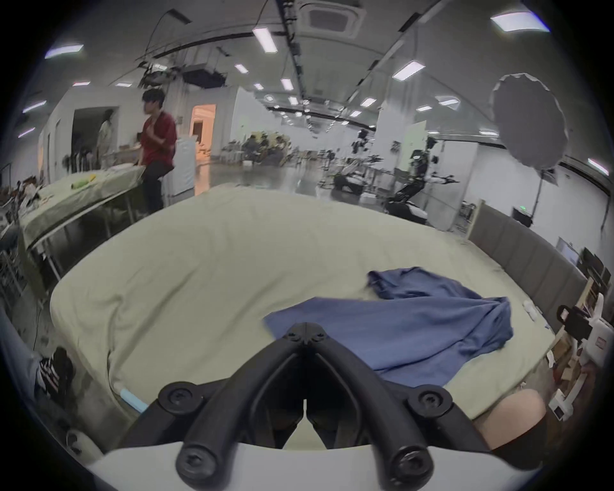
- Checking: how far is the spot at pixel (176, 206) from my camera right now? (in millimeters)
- Approximately 638 mm.
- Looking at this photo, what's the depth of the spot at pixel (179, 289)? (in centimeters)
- Approximately 28.6 cm.
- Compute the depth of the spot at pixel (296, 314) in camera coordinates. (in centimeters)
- Approximately 30.3 cm.
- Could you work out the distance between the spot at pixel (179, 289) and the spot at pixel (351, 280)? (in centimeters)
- Approximately 37.4 cm.
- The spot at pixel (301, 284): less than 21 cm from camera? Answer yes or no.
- No.
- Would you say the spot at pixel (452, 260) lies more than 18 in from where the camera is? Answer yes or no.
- Yes.
